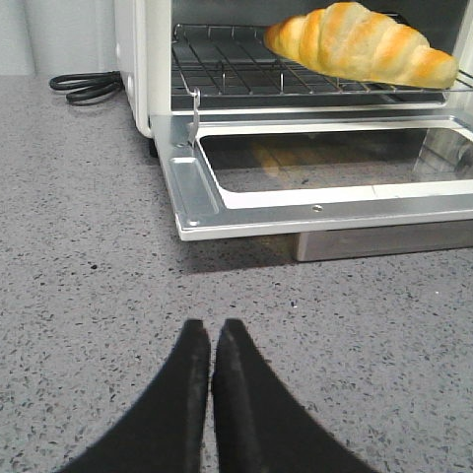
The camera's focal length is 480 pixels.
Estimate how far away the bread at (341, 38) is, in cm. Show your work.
Physical size: about 14.8 cm
Edge pixels: (273, 25), (456, 61)
Size in the image = sqrt((456 - 273)^2 + (61 - 25)^2) = 187 px
Distance = focal length * physical size / size in the image = 480 * 14.8 / 187 = 38.0 cm
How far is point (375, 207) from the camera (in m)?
0.292
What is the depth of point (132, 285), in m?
0.277
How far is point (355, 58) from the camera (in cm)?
36.6
